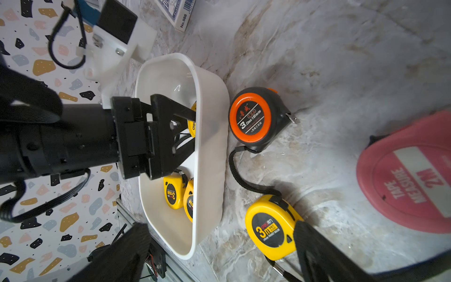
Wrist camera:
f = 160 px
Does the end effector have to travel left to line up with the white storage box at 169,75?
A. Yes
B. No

A.

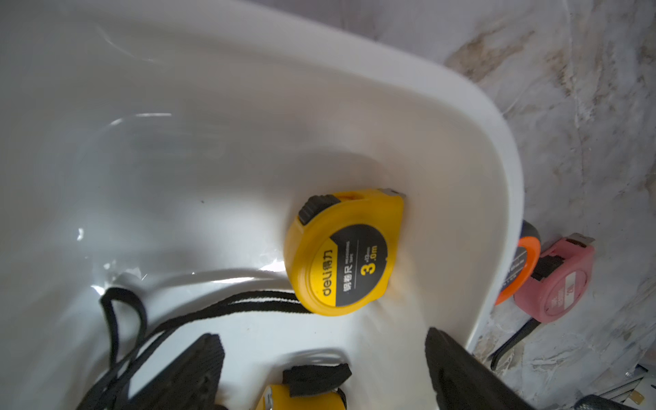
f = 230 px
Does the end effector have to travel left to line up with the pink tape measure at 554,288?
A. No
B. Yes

A.

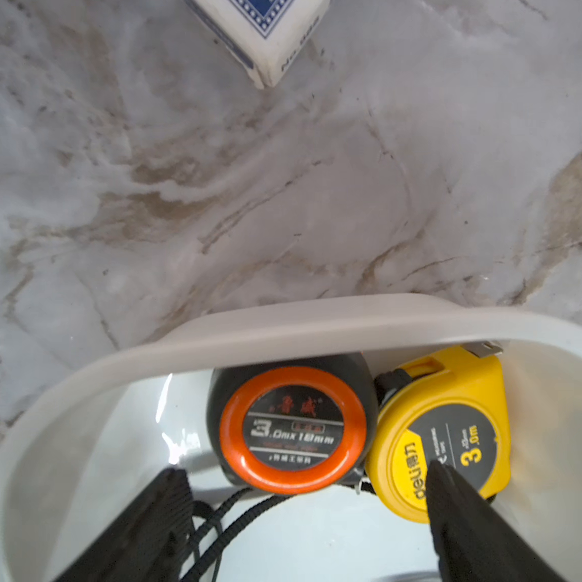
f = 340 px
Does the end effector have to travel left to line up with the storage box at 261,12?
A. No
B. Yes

B.

